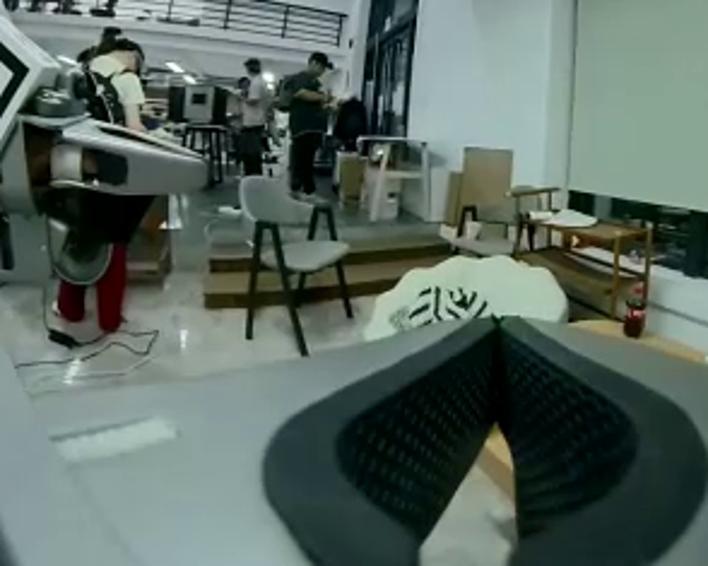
the table located at 494,458 camera depth: 0.7 m
the point at 533,244 to the point at 689,78 depth separation: 0.9 m
the point at 629,3 observed depth: 1.1 m
nearer of the point at 381,283 and the point at 567,107: The point at 567,107
camera range to the point at 439,49: 2.9 m
depth of the point at 482,80: 2.4 m
true distance the point at 482,80 to the table located at 494,458: 2.6 m
